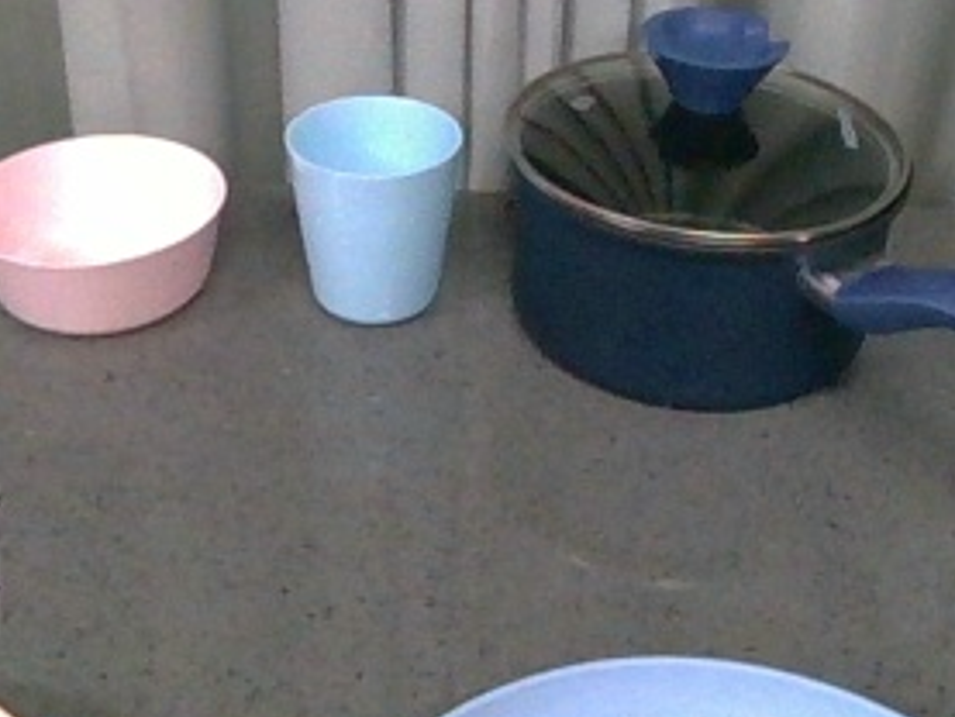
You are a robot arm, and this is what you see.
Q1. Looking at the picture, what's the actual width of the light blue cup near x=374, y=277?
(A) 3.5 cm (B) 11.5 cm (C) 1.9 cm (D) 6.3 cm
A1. (D) 6.3 cm

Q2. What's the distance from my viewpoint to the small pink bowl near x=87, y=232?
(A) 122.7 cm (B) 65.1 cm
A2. (B) 65.1 cm

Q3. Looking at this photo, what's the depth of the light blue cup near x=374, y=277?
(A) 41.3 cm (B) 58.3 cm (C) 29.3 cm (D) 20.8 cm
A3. (B) 58.3 cm

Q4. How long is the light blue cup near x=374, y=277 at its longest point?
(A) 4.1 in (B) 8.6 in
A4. (A) 4.1 in

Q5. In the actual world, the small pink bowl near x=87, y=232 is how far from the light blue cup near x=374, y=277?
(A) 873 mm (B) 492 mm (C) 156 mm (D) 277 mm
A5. (C) 156 mm

